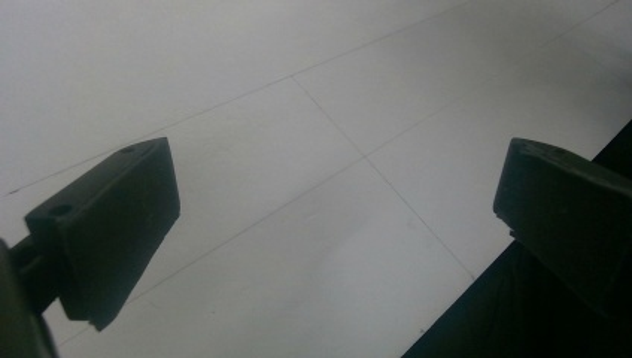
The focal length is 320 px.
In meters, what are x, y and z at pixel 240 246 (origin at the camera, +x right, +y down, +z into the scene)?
(-0.044, 0.040, 0.190)

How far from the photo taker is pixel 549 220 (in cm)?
7.3

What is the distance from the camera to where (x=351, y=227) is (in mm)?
207

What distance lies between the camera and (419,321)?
0.18 meters

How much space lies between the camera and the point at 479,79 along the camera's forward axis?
0.30m

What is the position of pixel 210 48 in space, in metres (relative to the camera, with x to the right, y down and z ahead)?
(-0.087, -0.108, 0.267)

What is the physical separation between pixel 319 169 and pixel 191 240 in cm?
9.4

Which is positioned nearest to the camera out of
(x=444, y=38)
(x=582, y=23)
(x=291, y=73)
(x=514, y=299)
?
(x=514, y=299)

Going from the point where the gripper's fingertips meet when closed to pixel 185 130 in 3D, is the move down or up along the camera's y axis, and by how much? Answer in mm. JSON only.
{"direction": "up", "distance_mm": 29}

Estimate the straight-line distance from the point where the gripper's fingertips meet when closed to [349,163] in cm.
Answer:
12.6

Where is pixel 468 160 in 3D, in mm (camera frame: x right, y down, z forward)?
(118, -15, 250)

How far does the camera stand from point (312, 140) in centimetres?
23.6

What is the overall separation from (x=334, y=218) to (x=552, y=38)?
0.34 m

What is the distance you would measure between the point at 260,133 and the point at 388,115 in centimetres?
10.4

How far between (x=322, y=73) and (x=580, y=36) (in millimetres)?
317

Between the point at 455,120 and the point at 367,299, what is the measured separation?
0.17 m

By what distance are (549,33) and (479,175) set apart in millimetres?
238

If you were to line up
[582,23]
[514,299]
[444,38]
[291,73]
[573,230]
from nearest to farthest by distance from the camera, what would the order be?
[573,230] < [514,299] < [291,73] < [444,38] < [582,23]

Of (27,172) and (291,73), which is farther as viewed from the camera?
(291,73)

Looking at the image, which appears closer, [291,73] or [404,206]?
[404,206]

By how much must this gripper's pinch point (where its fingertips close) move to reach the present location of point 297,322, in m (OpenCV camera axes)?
(-0.015, 0.082, 0.067)

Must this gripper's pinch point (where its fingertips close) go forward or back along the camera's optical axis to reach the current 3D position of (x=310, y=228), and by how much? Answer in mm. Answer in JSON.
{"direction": "forward", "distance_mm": 95}

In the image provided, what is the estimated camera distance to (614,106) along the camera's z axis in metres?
0.31

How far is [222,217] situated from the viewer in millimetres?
198

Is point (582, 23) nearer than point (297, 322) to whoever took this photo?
No

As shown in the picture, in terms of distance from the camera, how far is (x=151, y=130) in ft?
0.72

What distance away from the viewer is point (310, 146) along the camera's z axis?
0.23m
